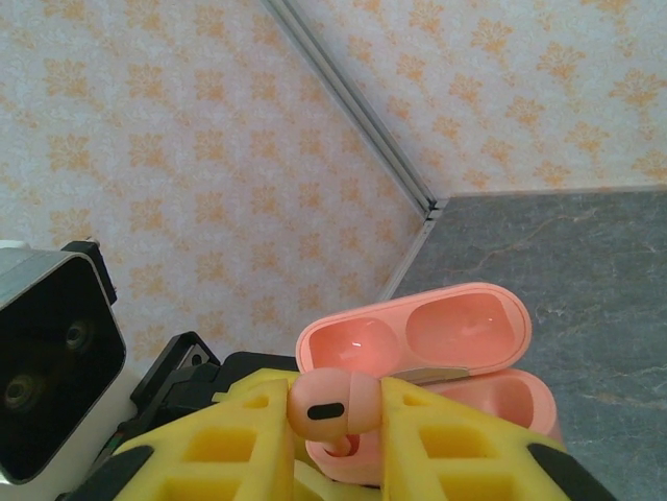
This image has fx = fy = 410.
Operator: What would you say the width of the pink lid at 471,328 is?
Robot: Roughly 1.9 cm.
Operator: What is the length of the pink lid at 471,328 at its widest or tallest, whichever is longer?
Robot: Roughly 5.8 cm.
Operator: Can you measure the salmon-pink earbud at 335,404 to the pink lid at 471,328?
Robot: Roughly 4.1 cm.
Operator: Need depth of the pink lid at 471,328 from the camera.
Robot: Roughly 10.2 cm.
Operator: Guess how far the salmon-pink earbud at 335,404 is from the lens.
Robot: Roughly 8.4 cm.
